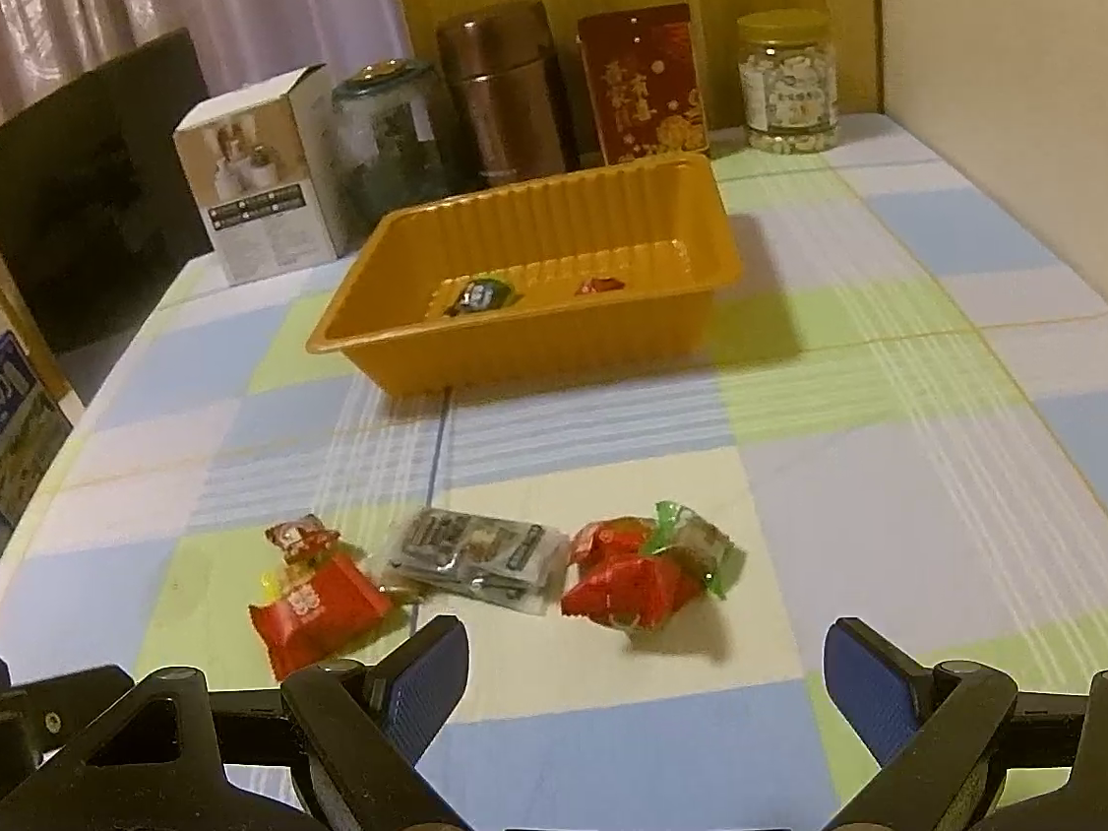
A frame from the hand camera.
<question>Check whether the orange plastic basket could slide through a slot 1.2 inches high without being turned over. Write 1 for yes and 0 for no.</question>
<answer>0</answer>
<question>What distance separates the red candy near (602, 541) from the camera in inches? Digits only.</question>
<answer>12.9</answer>
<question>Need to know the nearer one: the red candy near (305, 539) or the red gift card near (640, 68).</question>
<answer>red candy</answer>
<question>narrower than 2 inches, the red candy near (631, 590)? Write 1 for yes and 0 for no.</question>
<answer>1</answer>
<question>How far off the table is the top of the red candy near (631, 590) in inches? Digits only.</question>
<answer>1.7</answer>
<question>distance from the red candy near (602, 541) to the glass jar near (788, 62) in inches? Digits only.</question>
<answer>20.8</answer>
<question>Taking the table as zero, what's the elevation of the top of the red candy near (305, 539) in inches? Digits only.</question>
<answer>0.8</answer>
